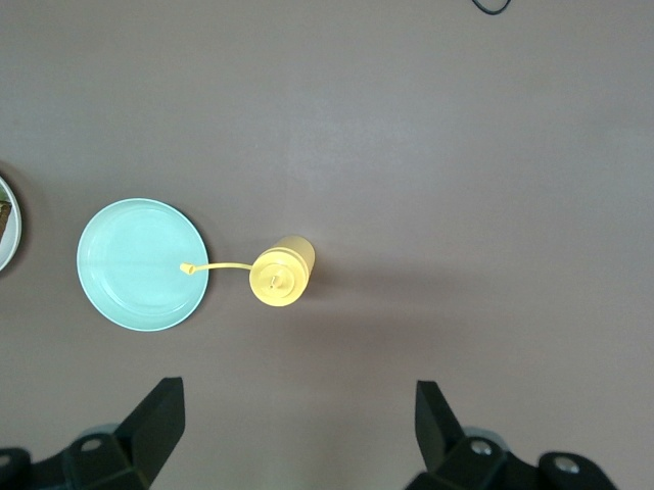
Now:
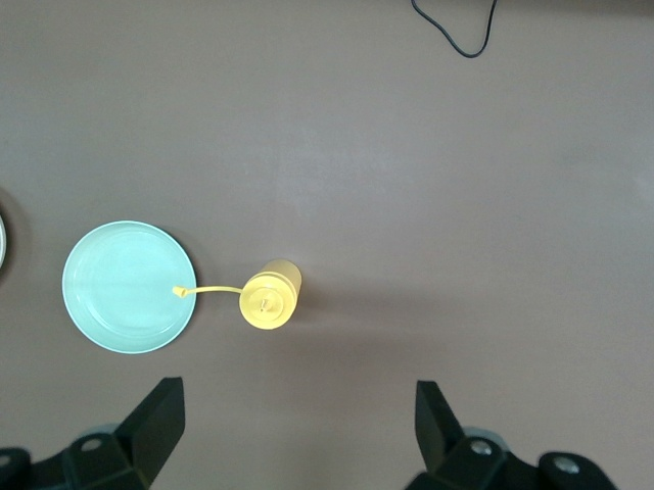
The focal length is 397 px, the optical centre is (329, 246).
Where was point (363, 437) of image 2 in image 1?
[379, 414]
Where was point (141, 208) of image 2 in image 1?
[151, 185]
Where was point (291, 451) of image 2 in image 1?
[307, 428]
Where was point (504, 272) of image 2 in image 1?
[527, 246]
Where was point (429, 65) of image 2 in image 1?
[448, 26]
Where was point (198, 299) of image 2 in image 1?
[211, 276]
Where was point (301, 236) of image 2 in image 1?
[314, 211]
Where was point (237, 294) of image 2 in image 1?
[247, 271]
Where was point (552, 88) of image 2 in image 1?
[584, 45]
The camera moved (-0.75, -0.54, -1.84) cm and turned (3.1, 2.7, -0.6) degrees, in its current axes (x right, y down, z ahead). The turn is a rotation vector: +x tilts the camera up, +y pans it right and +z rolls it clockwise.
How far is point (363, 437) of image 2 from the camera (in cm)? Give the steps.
Same point in image 1: (379, 414)
Lens distortion: small
Corrected for the turn = (379, 414) rotated by (-3.1, -2.7, 0.6) degrees = (359, 439)
Parallax in x = 359 - 363 = -4 px, too small to triangulate
Estimated depth ~ 62.3 cm
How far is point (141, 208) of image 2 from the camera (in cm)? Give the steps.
Same point in image 1: (151, 185)
Lens distortion: small
Corrected for the turn = (151, 185) rotated by (-3.1, -2.7, 0.6) degrees = (130, 204)
Parallax in x = 130 - 141 = -11 px
Pixels from centre = 130 - 329 = -199 px
Depth = (focal length * move right - pixels from centre * move ahead) / parallax = (397 * (-0.75) - (-199) * (-1.84)) / (-11) = (-297.75 - 366.16) / (-11) = -663.91 / (-11) = 60.4 cm
